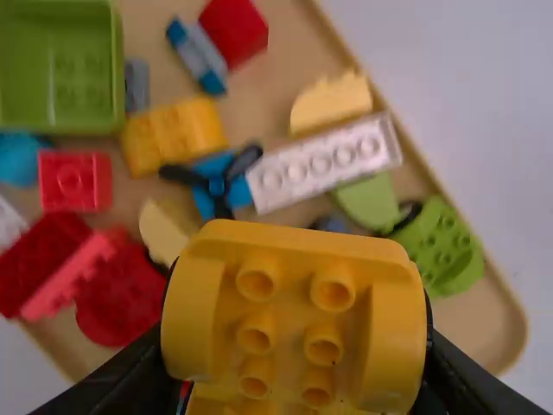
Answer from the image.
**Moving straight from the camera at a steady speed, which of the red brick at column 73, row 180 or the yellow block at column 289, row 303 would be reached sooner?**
the yellow block

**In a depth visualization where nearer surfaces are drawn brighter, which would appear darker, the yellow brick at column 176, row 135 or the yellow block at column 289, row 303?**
the yellow brick

